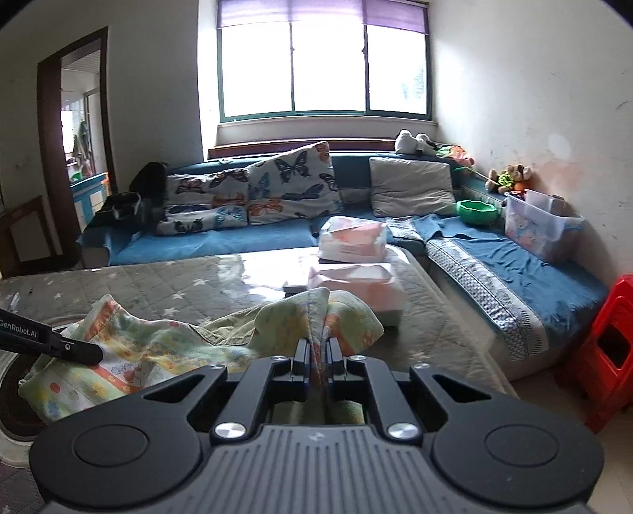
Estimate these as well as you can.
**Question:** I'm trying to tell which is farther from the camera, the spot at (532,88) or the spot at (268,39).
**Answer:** the spot at (268,39)

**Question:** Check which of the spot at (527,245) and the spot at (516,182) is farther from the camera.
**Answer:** the spot at (516,182)

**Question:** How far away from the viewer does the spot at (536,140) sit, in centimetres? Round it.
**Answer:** 130 centimetres

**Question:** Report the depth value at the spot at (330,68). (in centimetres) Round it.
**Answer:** 233 centimetres

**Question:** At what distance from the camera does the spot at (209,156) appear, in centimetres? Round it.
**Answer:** 210 centimetres

